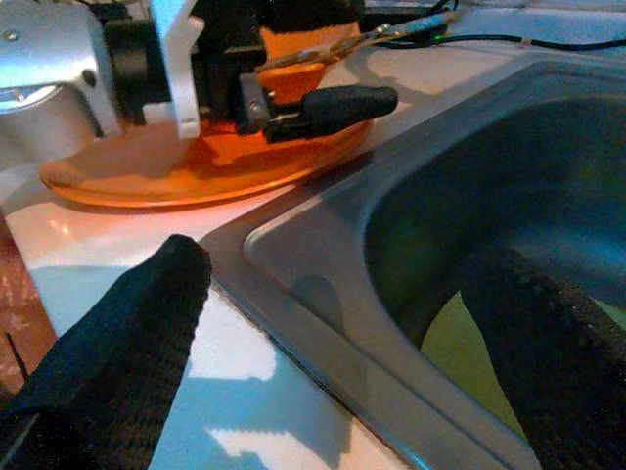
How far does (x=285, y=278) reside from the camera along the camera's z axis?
0.621 feet

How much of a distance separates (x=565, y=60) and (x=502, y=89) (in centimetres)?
11.2

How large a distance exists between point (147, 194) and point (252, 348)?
0.13 metres

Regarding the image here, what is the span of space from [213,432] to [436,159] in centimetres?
23.1

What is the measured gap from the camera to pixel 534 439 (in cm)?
7.4

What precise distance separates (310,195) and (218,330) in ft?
0.35

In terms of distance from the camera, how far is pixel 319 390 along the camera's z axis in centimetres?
14.2

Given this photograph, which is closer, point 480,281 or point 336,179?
point 480,281

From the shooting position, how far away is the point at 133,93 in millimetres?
182

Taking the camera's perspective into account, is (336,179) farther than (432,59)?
No

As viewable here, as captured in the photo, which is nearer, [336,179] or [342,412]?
[342,412]

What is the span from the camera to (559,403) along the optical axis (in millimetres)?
67

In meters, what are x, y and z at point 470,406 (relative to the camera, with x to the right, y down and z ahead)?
(0.054, 0.060, 0.133)

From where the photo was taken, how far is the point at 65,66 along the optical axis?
16.0cm

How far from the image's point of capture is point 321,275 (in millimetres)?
190

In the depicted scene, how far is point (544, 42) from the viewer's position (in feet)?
1.45

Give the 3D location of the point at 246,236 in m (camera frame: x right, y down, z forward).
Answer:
(-0.037, 0.003, 0.216)
